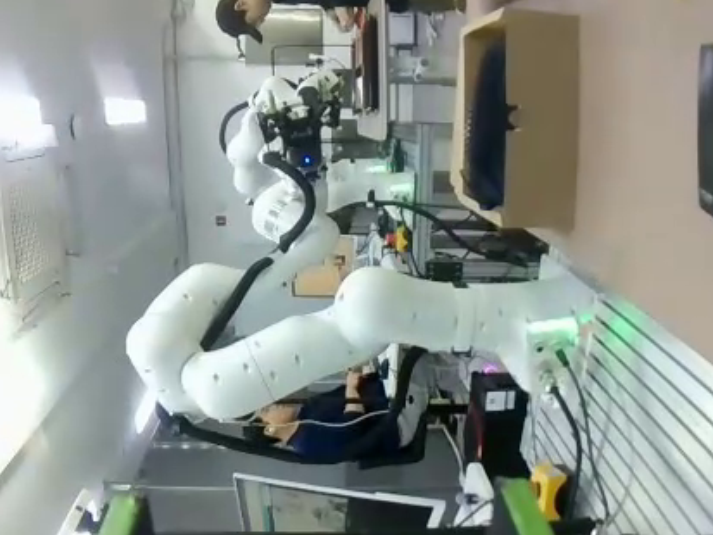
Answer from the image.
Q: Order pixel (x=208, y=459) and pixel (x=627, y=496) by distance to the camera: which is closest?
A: pixel (x=627, y=496)
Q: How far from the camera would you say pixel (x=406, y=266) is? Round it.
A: about 2.6m
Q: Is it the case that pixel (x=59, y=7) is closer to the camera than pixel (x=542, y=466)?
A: no
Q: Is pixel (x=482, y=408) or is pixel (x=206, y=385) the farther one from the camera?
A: pixel (x=482, y=408)
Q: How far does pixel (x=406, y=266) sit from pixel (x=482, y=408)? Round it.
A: about 0.7m
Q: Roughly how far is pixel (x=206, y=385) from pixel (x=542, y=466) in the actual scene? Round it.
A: about 0.6m
